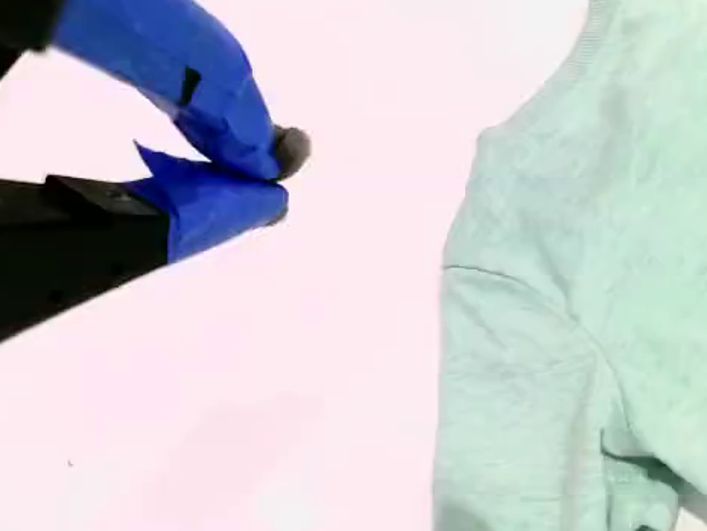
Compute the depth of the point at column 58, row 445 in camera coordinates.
313 millimetres.
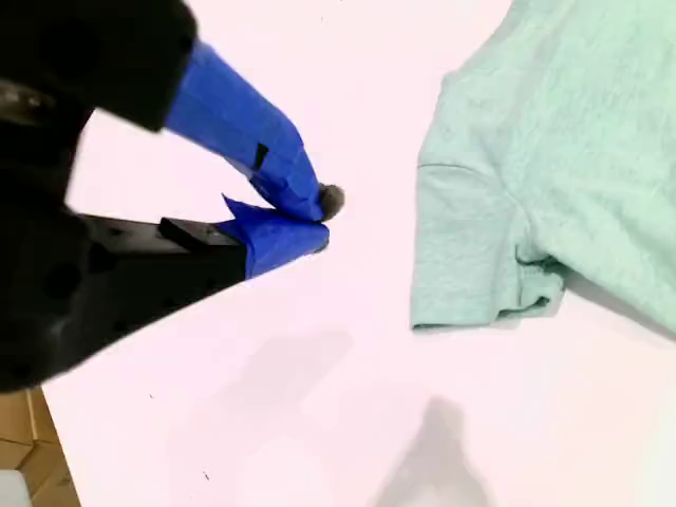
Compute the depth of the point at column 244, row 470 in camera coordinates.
218 millimetres.
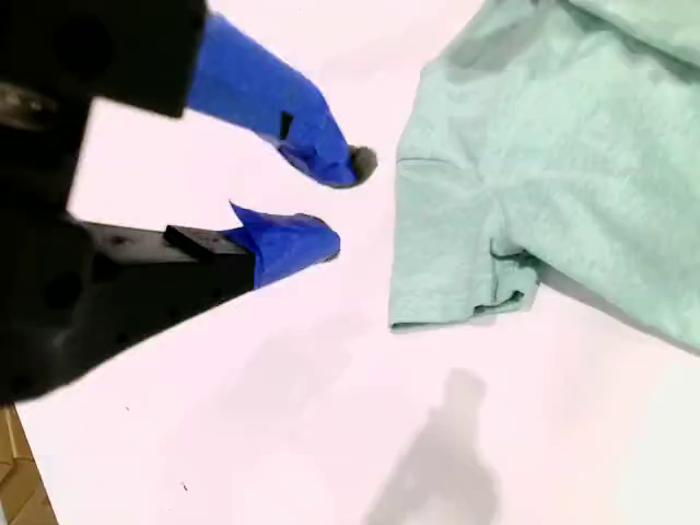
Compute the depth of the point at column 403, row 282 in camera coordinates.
187 millimetres.
